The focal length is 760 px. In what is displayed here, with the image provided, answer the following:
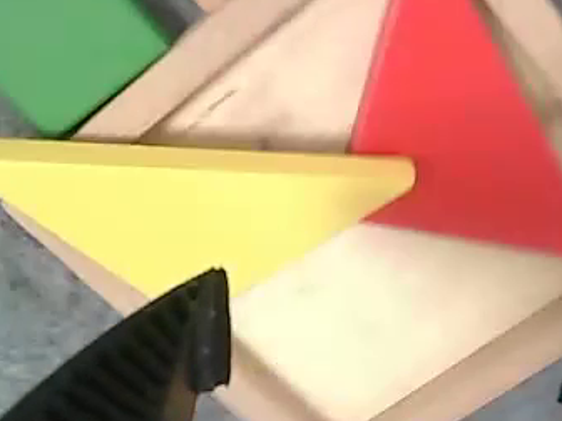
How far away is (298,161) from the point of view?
0.566 feet

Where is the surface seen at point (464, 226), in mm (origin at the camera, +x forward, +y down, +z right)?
(187, 4, 45)

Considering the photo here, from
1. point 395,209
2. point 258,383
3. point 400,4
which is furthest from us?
point 258,383

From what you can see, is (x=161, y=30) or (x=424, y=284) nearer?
(x=161, y=30)

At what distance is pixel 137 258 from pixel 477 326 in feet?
0.30

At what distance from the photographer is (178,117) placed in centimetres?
17.9

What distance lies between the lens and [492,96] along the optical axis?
17.3cm

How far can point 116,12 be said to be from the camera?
6.37 inches

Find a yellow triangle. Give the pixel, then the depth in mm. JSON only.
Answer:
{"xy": [184, 201], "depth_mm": 173}

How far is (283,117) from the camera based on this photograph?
0.18 metres

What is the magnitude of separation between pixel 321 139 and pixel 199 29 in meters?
0.04

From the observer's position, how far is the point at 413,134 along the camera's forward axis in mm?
177

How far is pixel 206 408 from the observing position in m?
0.22

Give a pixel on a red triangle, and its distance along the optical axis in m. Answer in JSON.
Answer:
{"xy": [462, 111], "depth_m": 0.175}

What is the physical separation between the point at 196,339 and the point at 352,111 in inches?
3.27

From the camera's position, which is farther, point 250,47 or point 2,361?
point 2,361

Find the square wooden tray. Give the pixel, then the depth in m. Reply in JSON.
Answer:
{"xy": [516, 355], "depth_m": 0.202}

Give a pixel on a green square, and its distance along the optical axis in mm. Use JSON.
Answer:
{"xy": [52, 19], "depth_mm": 162}

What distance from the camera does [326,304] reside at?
20.4 centimetres

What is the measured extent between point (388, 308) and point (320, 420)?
0.04 metres

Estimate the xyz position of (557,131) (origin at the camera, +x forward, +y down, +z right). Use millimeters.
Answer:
(184, -19, 67)
